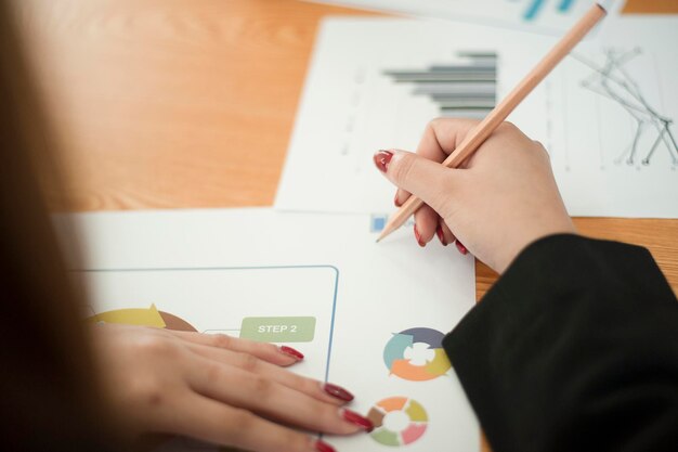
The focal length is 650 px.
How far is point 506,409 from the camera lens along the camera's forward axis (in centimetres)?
43

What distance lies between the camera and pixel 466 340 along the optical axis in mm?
474

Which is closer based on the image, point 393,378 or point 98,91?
point 393,378

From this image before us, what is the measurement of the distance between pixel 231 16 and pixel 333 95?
0.22 m

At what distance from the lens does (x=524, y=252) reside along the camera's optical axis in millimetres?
446

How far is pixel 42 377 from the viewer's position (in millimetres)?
288

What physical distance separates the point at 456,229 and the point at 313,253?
14cm

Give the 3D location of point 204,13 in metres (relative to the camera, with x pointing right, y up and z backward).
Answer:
(-0.18, 0.28, -0.87)

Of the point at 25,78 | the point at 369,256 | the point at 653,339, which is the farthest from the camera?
the point at 369,256

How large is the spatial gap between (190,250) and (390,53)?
34cm

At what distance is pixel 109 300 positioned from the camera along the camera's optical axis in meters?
0.58

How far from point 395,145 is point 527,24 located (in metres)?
0.24

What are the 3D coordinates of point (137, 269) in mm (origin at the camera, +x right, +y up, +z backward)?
(-188, -40, -608)

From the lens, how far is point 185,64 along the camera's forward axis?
80 centimetres

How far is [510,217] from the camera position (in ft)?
1.58

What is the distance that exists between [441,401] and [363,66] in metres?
0.43

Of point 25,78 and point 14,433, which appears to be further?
point 14,433

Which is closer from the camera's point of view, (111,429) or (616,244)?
(111,429)

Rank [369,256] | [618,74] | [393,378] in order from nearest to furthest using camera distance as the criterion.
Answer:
1. [393,378]
2. [369,256]
3. [618,74]

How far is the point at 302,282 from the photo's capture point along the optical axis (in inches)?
22.5

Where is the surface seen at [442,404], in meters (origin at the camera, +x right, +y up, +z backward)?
(0.07, -0.13, -0.47)

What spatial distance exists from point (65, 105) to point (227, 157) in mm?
229

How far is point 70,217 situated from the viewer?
12.4 inches
